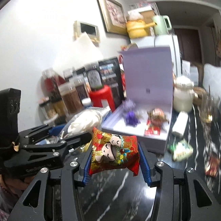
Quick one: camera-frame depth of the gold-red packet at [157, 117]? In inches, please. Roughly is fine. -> 13 inches.
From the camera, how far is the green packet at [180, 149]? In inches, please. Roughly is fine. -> 9 inches.
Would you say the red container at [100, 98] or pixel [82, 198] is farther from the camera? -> The red container at [100, 98].
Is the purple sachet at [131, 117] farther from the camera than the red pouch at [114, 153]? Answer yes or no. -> Yes.
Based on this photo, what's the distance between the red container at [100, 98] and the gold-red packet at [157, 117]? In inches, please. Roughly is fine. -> 9 inches.
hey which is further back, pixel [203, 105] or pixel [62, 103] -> Pixel [62, 103].
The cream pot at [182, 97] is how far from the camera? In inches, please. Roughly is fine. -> 14 inches.
